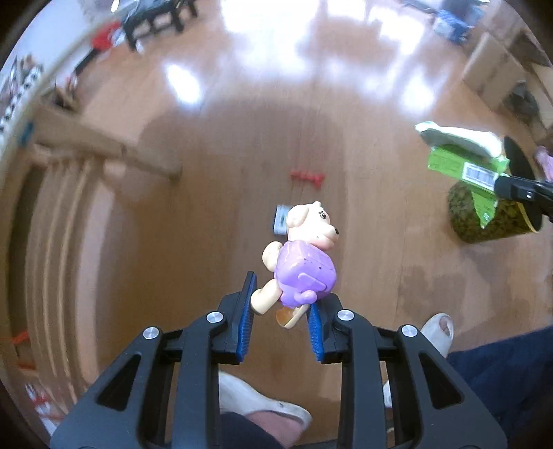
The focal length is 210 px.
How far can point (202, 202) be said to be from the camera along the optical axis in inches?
19.18

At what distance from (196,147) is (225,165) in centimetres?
11.4

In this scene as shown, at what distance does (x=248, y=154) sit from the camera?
1.688 ft

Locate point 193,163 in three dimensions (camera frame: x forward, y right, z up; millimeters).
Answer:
(517, -224, 160)

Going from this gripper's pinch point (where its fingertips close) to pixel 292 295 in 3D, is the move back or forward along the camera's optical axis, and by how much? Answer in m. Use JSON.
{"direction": "back", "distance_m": 0.039}

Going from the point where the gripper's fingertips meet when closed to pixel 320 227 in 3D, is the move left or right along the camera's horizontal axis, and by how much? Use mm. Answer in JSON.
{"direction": "right", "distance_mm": 22}

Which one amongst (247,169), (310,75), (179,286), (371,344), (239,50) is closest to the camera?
(371,344)

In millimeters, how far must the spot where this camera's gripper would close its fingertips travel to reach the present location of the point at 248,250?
331

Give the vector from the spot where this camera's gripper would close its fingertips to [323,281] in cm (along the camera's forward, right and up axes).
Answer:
(-3.9, 2.1, 0.9)

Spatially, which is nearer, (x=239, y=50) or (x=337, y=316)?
(x=337, y=316)

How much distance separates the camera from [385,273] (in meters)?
0.427

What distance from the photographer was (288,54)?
2.078 feet

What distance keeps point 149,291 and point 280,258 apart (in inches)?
19.40

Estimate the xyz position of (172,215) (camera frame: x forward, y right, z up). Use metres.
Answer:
(0.483, -0.261, 0.020)

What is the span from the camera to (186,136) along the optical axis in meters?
0.543

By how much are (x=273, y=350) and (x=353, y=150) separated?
519 mm

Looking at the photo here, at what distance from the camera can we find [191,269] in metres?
0.448

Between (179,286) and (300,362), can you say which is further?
(179,286)

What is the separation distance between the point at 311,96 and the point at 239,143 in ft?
0.900

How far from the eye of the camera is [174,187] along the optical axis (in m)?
0.503

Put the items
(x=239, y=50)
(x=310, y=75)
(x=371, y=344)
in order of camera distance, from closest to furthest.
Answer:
(x=371, y=344) → (x=310, y=75) → (x=239, y=50)

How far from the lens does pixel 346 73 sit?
0.595m

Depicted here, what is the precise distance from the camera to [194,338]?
6.4 centimetres

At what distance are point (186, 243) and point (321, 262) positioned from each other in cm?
43.9

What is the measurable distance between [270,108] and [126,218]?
1.707 feet

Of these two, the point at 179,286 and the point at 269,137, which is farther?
the point at 269,137

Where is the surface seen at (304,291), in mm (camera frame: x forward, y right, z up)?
(91, 12, -30)
